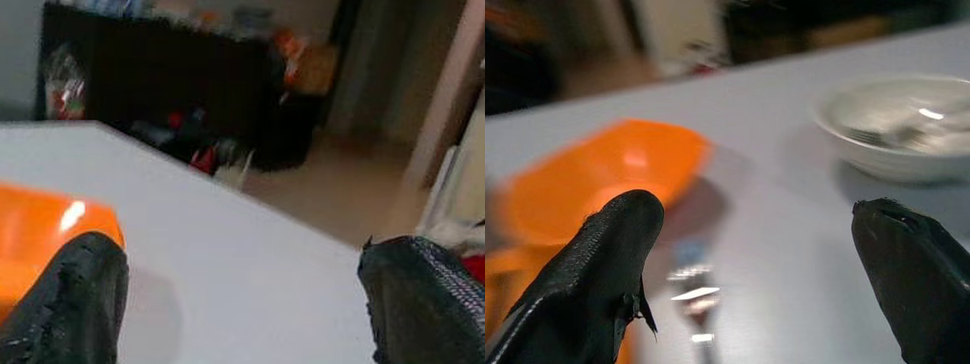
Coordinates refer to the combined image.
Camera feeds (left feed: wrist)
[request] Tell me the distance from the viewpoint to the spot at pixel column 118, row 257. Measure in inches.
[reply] Around 3.6 inches.
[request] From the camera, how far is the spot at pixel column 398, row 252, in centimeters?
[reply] Approximately 8.7 centimeters.
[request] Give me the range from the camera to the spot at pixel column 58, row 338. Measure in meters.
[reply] Around 0.063 meters.
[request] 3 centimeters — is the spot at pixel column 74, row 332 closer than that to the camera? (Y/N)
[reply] N
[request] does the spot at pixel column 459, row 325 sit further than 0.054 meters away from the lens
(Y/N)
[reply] Y
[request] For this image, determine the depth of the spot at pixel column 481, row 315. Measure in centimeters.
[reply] 6.9 centimeters or so.
